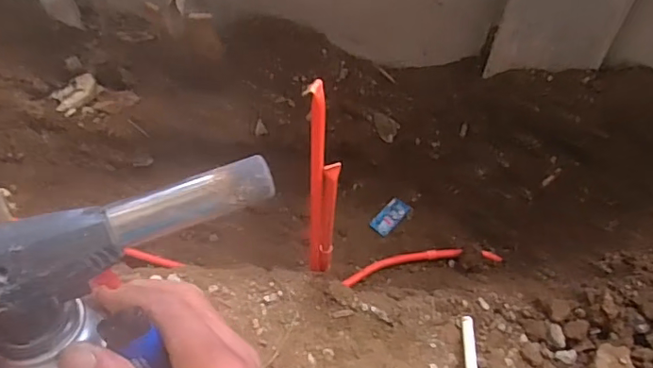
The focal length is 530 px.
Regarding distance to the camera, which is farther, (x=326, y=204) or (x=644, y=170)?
(x=644, y=170)

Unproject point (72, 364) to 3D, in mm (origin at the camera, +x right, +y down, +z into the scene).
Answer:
(-120, 85, 251)

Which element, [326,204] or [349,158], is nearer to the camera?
[326,204]

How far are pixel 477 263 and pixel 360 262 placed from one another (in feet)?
0.968

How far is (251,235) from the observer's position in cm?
143.5

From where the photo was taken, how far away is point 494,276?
1315 millimetres

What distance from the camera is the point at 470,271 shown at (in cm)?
135.0

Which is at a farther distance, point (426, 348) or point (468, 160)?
point (468, 160)

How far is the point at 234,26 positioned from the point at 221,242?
60.5 centimetres

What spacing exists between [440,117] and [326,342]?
2.432 ft

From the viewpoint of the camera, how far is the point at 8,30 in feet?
5.219

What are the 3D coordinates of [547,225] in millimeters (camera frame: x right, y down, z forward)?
(554, 105, 1333)

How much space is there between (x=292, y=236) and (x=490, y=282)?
0.515 meters

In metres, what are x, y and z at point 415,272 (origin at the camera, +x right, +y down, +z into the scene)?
(0.227, 0.224, 1.355)

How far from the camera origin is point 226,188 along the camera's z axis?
0.250 metres

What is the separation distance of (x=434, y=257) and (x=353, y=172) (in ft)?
1.082

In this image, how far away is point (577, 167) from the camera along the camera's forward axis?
1.318m

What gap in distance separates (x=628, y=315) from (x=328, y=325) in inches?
23.79

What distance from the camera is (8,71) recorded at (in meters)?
1.526

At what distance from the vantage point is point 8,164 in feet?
4.861

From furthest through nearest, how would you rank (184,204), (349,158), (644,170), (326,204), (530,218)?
(349,158)
(530,218)
(644,170)
(326,204)
(184,204)

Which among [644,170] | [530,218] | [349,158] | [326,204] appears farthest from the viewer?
[349,158]

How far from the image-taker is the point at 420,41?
1465 mm
